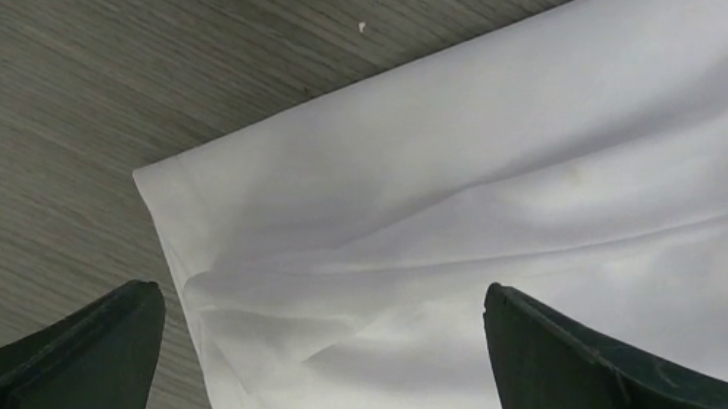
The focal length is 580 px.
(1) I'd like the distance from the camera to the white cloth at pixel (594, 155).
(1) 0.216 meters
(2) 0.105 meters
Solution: 1
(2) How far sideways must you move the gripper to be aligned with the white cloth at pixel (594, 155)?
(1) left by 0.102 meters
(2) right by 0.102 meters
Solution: 2
